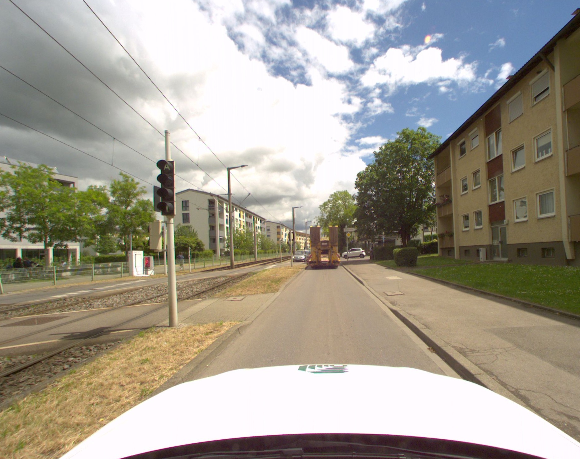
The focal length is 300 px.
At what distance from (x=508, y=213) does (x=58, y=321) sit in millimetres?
20226

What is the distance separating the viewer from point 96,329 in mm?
6509

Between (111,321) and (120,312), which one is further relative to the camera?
(120,312)

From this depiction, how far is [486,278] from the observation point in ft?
31.7

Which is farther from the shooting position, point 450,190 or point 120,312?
point 450,190

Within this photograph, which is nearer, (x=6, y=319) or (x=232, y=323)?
(x=232, y=323)

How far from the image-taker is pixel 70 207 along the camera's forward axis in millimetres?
22641

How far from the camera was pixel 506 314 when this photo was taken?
214 inches

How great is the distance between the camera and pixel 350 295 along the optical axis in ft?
31.8

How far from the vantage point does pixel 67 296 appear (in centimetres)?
1305

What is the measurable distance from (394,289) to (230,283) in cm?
840

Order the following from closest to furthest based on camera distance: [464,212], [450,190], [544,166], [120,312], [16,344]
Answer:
[16,344]
[120,312]
[544,166]
[464,212]
[450,190]

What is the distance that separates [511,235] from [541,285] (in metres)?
10.4

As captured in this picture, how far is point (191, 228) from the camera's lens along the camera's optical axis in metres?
68.3

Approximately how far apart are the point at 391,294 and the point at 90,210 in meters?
24.7

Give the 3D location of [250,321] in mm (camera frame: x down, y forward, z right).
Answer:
(1961, 6453, -810)

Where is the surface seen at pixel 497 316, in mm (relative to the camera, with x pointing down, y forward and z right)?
(1642, 5348, 3998)

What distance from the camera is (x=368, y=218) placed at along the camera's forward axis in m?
30.9

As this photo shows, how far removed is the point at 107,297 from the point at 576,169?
19343 mm

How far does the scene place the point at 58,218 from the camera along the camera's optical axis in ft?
68.5

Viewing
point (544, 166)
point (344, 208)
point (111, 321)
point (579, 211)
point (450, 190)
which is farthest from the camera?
point (344, 208)

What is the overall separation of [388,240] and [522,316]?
48.5 m

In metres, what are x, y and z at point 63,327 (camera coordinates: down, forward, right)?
(2.12, 6.96, -4.89)
